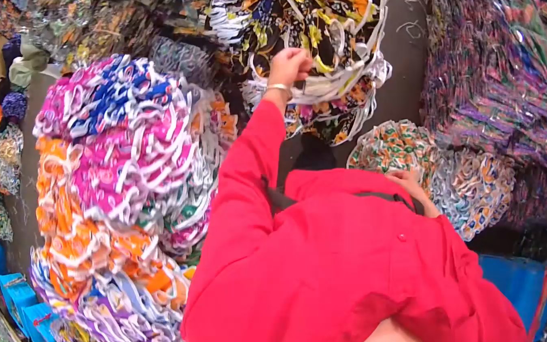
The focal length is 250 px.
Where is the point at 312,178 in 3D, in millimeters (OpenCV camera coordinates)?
(78, 16, 495)

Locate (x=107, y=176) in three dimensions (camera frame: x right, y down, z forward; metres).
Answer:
(-0.344, 0.022, 0.434)

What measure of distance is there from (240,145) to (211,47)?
0.692 meters

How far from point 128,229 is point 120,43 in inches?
25.62

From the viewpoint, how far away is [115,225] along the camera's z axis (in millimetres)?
474

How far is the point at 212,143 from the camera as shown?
2.512ft

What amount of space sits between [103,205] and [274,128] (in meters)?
0.397

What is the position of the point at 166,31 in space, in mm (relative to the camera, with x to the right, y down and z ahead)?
(-443, -556, 834)

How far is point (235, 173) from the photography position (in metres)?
0.367

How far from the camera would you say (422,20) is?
1073mm

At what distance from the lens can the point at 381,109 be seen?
1.198 meters

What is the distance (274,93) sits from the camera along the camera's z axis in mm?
420

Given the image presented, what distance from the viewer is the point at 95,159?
1.488ft

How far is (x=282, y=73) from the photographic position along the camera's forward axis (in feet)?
1.429

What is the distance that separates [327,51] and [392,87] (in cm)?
79.8

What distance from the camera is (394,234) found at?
9.68 inches

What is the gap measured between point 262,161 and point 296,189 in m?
0.119
